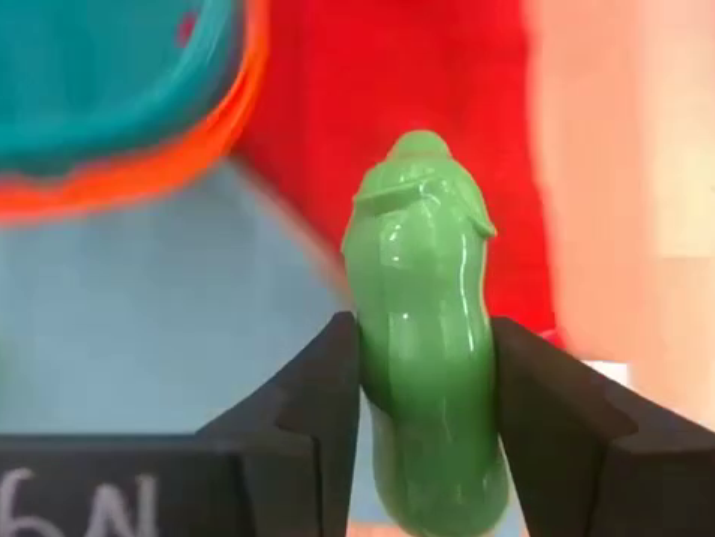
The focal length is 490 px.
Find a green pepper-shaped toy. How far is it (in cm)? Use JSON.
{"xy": [420, 227], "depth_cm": 9.7}
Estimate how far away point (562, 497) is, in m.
0.070
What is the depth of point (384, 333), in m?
0.099
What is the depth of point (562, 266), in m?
0.231
